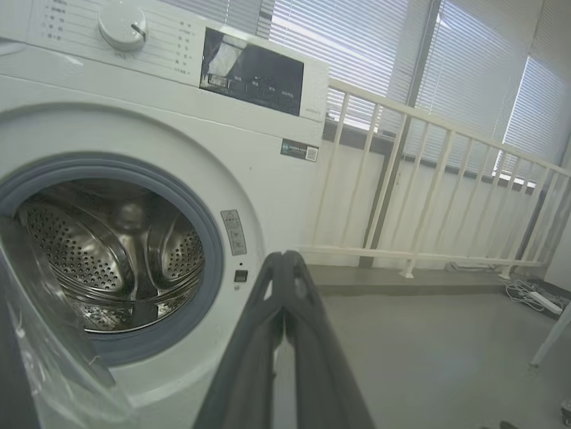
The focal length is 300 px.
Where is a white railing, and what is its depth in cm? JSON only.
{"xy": [489, 219], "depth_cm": 180.5}
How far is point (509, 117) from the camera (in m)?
1.669
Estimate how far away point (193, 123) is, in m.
0.380
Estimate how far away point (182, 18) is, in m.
0.337
